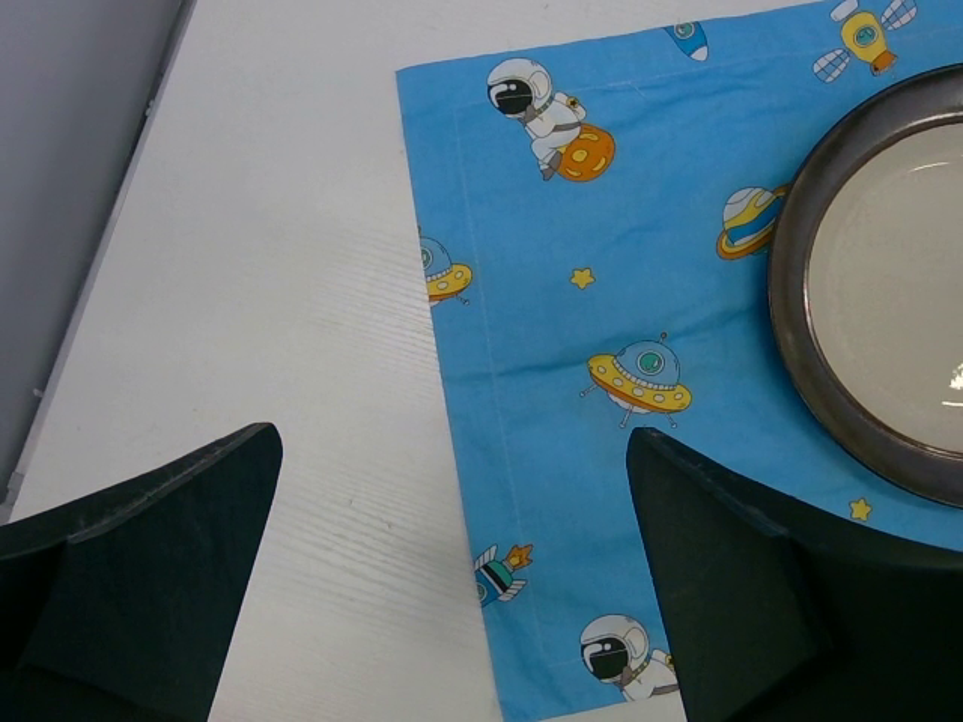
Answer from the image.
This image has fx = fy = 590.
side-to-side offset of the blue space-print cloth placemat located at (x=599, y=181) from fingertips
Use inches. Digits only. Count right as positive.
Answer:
2.9
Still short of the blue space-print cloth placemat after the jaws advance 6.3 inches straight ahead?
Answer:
yes
